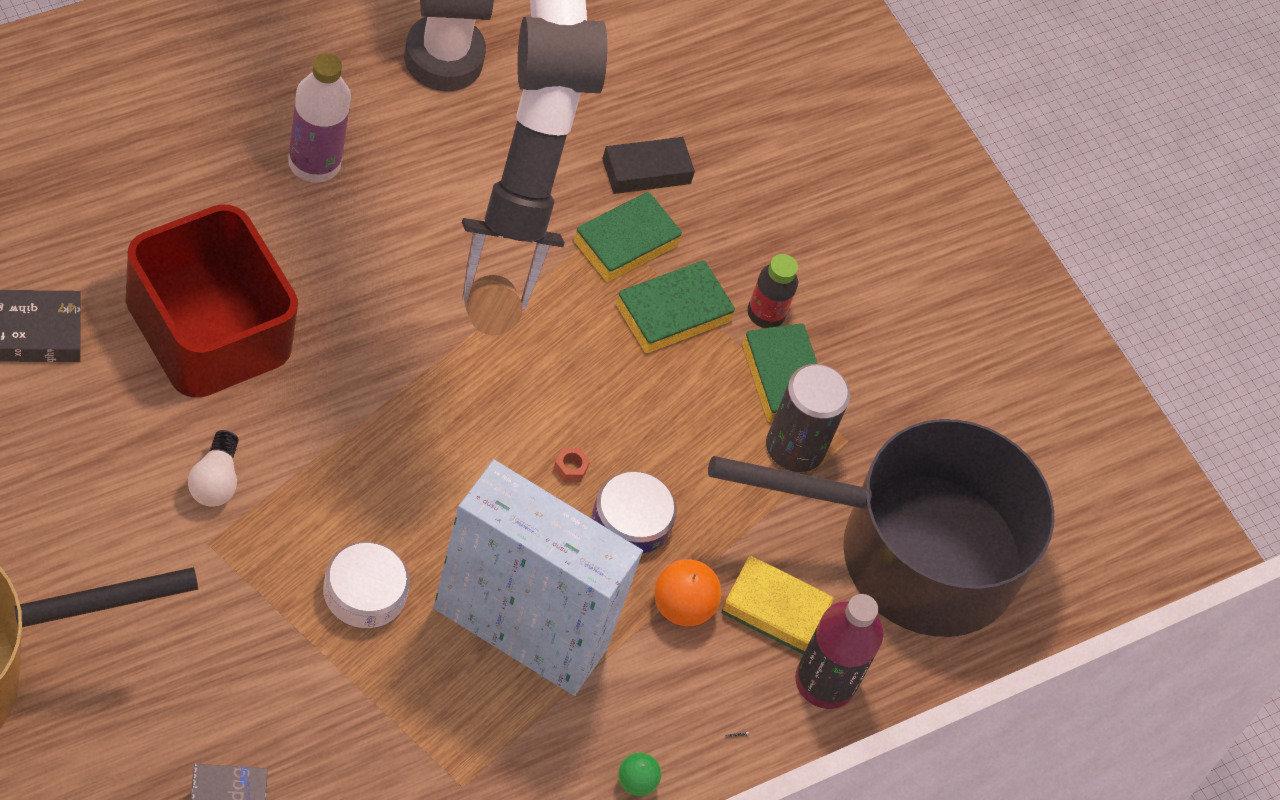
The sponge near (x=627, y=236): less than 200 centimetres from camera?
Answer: No.
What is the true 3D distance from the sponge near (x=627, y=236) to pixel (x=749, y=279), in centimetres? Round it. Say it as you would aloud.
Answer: Fifteen centimetres.
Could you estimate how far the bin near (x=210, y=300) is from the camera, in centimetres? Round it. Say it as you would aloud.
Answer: Three hundred fourteen centimetres.
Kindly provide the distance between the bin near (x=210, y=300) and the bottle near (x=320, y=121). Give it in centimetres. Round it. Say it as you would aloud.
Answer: Twenty-two centimetres.
